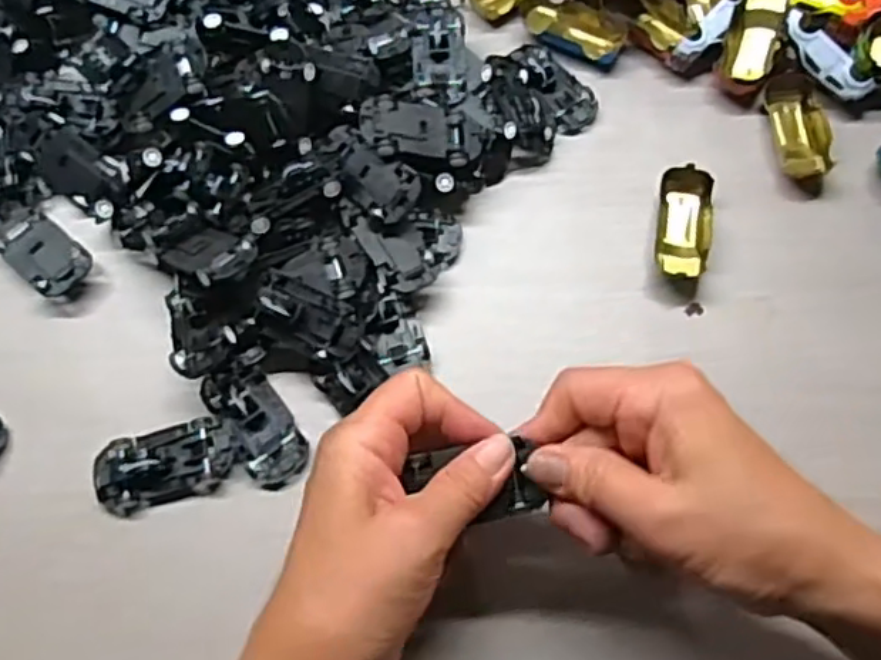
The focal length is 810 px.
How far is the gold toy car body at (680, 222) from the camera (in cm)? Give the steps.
Endpoints: (690, 164), (679, 280)
Physical size ≈ 6.1 cm
Size in pixels = √((690 - 679)² + (280 - 164)²) = 117 px
Depth = focal length × physical size / size in pixels = 810 × 6.1 / 117 = 42.2 cm
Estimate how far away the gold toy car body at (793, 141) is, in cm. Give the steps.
Endpoints: (785, 70), (818, 196)
Physical size ≈ 7.3 cm
Size in pixels = √((818 - 785)² + (196 - 70)²) = 130 px
Depth = focal length × physical size / size in pixels = 810 × 7.3 / 130 = 45.5 cm
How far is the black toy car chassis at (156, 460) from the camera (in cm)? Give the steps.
Endpoints: (93, 485), (235, 449)
Physical size ≈ 6.8 cm
Size in pixels = √((235 - 93)² + (485 - 449)²) = 146 px
Depth = focal length × physical size / size in pixels = 810 × 6.8 / 146 = 37.7 cm
